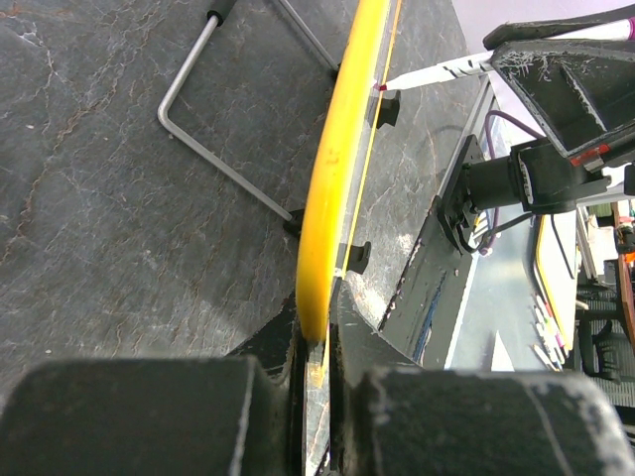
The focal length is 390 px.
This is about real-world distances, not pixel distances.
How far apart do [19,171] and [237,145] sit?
116 millimetres

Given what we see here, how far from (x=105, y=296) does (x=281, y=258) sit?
11.1cm

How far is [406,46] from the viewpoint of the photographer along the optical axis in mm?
456

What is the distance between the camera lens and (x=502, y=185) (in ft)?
1.56

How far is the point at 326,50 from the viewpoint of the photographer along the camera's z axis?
329 mm

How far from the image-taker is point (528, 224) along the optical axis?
0.79 meters

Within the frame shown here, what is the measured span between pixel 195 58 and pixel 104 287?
141mm

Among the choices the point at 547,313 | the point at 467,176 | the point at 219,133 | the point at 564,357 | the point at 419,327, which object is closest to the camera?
the point at 219,133

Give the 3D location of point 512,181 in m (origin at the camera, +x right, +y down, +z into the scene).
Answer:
(0.228, -0.069, 0.466)

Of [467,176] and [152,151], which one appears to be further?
[467,176]

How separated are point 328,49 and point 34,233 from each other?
26.7 cm

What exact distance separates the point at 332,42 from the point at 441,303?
28.7 cm

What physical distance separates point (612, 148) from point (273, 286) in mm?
219

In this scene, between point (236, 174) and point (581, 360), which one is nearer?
point (236, 174)

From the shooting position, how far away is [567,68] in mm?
201

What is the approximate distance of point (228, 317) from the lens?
221 millimetres

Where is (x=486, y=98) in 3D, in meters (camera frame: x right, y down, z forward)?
(0.291, -0.251, 0.691)

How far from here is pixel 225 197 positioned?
23.1cm

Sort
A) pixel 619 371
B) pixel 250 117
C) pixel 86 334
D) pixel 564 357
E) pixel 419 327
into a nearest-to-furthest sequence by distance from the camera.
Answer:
1. pixel 86 334
2. pixel 250 117
3. pixel 419 327
4. pixel 564 357
5. pixel 619 371

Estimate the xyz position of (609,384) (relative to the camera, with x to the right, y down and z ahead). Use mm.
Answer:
(2469, 1255, 3323)

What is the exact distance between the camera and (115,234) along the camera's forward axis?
18.0 centimetres

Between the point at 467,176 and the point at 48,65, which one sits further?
the point at 467,176

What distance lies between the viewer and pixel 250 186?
24.6 cm
